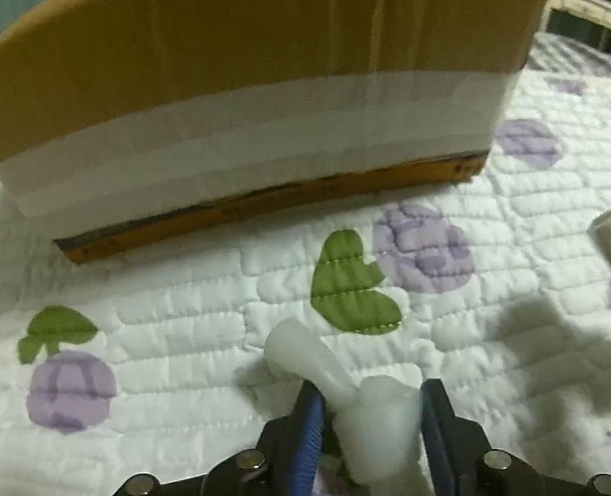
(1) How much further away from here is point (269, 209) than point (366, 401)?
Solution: 5.5 cm
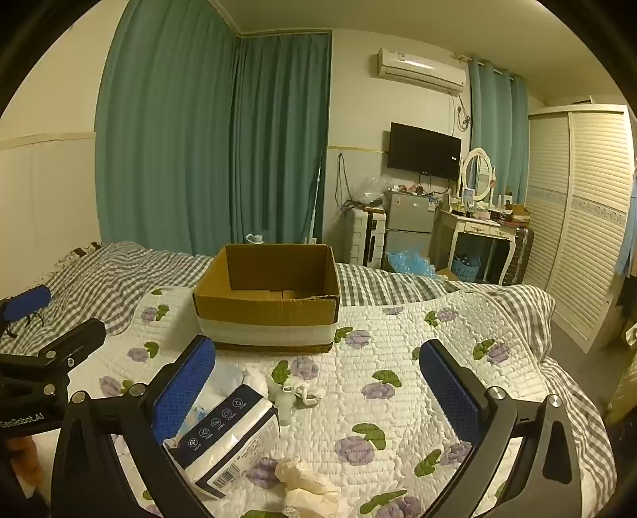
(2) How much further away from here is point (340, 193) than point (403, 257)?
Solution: 51.2 cm
